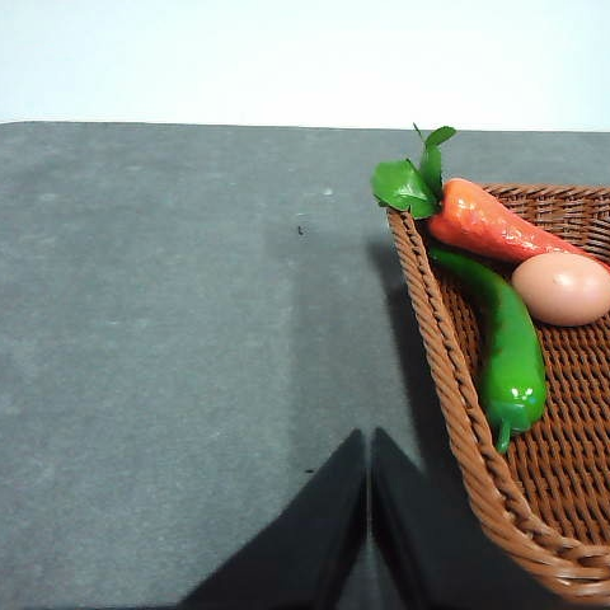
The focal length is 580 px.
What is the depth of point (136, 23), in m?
0.613
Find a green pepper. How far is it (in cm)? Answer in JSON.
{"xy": [507, 343], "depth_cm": 28.3}
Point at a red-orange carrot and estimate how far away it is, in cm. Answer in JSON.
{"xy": [514, 231], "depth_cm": 36.1}
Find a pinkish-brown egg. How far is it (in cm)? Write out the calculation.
Position in the image: (564, 290)
Opposite edges: (564, 252), (564, 325)
Span in pixels = 325 - 252 = 73 px
Physical span ≈ 4.4 cm
Depth = focal length · physical span / span in pixels = 580 · 4.4 / 73 = 35.0 cm
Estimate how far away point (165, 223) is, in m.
0.465
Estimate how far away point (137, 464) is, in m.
0.264
